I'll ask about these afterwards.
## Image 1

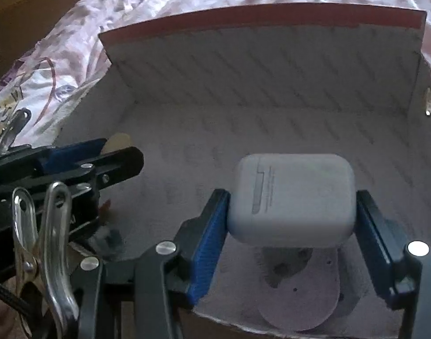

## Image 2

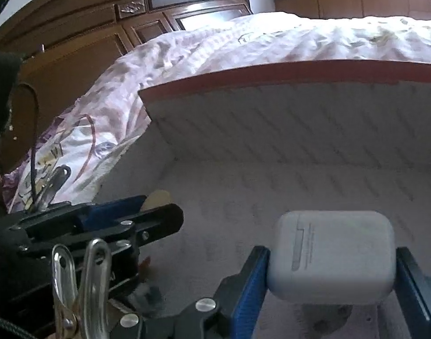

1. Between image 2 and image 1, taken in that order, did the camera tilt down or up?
down
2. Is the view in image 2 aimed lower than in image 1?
no
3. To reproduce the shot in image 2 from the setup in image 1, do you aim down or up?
up
